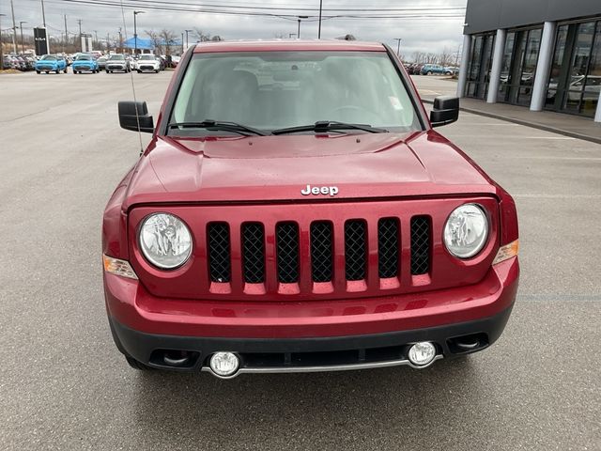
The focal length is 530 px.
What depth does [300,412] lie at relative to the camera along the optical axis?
2.65 metres

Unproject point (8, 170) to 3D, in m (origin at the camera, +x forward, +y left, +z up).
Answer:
(8.23, 4.55, 0.86)

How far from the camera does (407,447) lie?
242 centimetres

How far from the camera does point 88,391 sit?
2789 mm

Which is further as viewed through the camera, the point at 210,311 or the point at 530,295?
the point at 530,295

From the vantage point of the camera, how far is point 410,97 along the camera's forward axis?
360 cm

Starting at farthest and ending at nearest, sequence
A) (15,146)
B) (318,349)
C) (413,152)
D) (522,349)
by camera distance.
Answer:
(15,146) → (522,349) → (413,152) → (318,349)

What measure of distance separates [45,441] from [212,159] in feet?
4.98

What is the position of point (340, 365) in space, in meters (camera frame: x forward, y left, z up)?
(2.22, -0.17, -0.59)

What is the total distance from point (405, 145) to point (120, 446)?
2.06 m

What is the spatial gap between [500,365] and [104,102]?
19.6m

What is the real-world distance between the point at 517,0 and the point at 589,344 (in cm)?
2192

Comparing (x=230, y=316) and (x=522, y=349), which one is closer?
(x=230, y=316)

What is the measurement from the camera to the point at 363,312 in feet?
7.13

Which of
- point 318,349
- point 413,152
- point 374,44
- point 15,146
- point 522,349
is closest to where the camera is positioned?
point 318,349

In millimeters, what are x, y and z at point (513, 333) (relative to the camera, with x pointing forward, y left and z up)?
(3453, -1394, -705)

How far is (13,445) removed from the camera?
7.85 ft

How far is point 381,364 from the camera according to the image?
2.24 meters

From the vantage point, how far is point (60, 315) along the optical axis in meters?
3.63

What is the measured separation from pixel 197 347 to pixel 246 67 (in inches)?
85.8

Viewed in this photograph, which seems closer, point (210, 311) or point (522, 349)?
point (210, 311)

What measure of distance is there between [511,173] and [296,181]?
7461mm

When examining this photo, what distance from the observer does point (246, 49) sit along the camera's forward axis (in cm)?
374
